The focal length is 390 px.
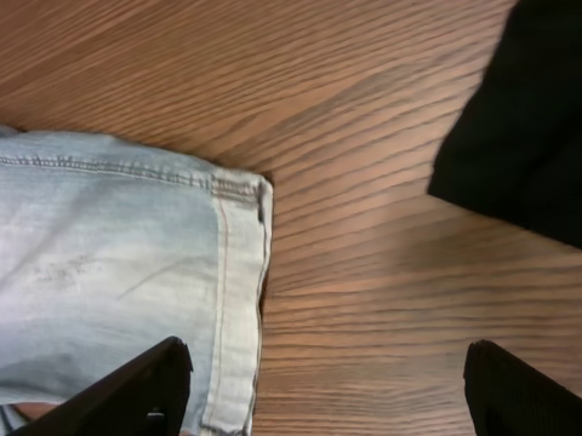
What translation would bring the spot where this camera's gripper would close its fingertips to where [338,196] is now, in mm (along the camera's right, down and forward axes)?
(22, -48, 150)

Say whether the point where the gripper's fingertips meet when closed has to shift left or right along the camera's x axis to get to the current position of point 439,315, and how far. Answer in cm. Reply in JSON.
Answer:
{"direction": "right", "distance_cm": 8.0}

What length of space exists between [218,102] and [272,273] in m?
0.120

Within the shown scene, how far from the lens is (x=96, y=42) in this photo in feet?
0.992

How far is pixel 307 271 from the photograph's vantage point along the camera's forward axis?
258 mm

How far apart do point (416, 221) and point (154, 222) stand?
189 millimetres

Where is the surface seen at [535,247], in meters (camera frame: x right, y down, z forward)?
(0.134, 0.016, 0.203)

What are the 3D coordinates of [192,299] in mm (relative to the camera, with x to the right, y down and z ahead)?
(-72, 60, 297)

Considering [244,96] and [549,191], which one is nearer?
[549,191]

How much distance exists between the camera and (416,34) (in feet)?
0.704

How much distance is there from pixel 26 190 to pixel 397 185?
30.0cm

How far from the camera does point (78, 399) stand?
2.65 inches

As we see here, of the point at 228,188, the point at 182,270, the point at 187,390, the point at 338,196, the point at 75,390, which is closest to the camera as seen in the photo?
the point at 187,390

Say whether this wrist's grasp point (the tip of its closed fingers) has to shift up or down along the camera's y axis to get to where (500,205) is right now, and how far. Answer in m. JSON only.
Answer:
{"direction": "up", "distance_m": 0.041}

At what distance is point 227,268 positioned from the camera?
282 mm

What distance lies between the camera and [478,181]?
0.205m

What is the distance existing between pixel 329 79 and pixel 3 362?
0.385 meters

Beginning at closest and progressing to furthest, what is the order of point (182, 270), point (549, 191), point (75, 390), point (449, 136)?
point (549, 191) → point (449, 136) → point (182, 270) → point (75, 390)

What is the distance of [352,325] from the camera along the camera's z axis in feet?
0.822

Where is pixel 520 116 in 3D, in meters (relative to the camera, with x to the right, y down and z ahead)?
(0.119, -0.052, 0.192)

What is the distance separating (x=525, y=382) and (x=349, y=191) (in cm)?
18.1

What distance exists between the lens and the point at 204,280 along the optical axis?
29.1 centimetres

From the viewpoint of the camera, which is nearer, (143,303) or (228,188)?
(228,188)

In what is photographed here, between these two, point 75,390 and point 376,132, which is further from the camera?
point 75,390

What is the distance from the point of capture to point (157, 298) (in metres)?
0.308

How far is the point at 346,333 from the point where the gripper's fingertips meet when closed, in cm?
16.6

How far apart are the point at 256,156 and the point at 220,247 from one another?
0.070 meters
